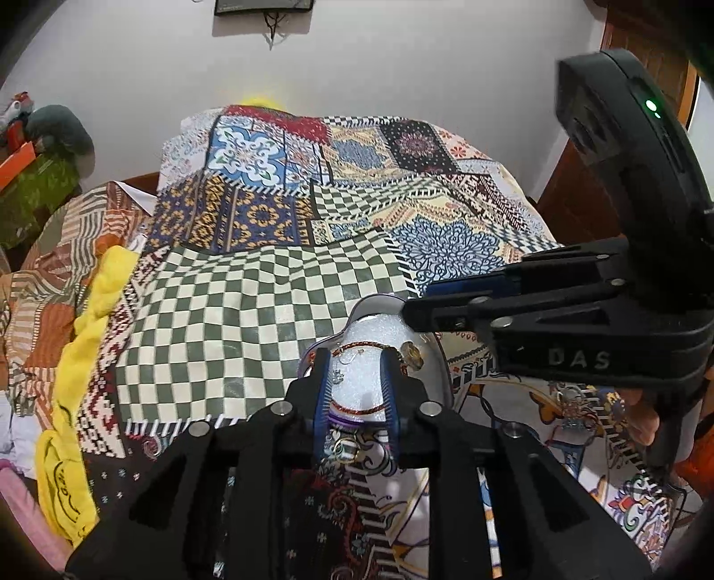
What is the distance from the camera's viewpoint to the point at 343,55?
89.2 centimetres

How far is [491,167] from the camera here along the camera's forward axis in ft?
1.910

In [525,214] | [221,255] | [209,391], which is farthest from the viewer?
[525,214]

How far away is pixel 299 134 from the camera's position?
1.637ft

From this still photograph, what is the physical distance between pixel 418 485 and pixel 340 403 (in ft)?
0.255

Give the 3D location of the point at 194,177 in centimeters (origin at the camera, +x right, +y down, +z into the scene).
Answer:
(-23.8, -16.0, 32.4)

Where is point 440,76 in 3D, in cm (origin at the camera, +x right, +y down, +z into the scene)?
(41.9, -107.8, 104.7)

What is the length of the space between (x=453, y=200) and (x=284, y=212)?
233 millimetres

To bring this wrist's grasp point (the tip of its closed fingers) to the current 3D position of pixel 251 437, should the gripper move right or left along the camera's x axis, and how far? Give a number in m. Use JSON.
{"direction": "left", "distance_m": 0.030}

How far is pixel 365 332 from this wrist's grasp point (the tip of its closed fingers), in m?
0.066

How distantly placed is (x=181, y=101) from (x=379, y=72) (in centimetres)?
92.1

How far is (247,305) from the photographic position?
0.693ft

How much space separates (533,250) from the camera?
1.042 ft

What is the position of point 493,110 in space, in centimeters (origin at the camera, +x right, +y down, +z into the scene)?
(80.8, -105.7, 124.2)

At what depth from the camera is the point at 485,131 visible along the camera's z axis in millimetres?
1361

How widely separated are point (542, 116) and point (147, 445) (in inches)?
88.82

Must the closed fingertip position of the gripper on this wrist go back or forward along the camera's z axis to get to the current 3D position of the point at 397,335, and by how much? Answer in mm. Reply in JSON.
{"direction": "forward", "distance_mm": 64}

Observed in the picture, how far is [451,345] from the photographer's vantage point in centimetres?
21.7

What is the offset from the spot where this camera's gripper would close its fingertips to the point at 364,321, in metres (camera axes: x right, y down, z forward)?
(0.005, -0.010, 0.070)

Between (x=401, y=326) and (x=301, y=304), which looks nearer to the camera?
(x=401, y=326)

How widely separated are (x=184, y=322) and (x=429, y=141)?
25.98 inches

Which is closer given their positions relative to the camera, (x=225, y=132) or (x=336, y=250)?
(x=336, y=250)

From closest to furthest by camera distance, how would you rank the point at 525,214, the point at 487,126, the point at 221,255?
the point at 221,255 < the point at 525,214 < the point at 487,126

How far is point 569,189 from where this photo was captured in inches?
57.71

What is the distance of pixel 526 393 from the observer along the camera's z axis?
159mm

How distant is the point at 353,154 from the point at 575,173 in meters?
1.854

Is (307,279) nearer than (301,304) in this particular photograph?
No
